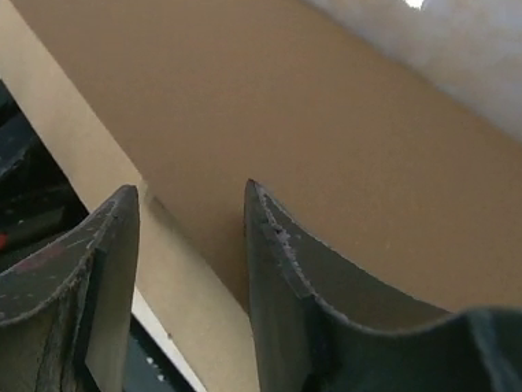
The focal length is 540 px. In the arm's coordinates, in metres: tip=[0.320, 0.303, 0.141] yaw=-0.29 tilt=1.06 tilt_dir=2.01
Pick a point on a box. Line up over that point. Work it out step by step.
Box: at (182, 85)
Spot straight below the gripper: (191, 193)
Gap right in the picture ≈ -0.029 m
Gap up in the picture ≈ 0.027 m
Picture right, in the arm's axes = (cos(yaw), sin(yaw)) = (cos(-0.29), sin(-0.29)) = (0.958, -0.286)
Picture up, in the arm's axes = (-sin(yaw), cos(yaw)) = (0.286, 0.958)
Move = gap right * picture right + gap up * picture up = -0.029 * (0.958, -0.286) + 0.027 * (0.286, 0.958) = (-0.020, 0.034) m
Goal = tip + move = (0.320, 0.303) + (-0.020, 0.034) = (0.300, 0.337) m
Distance to move = sqrt((-0.020)^2 + 0.034^2) = 0.039 m
Lined up already (within 0.02 m)? 0.039 >= 0.02, so no
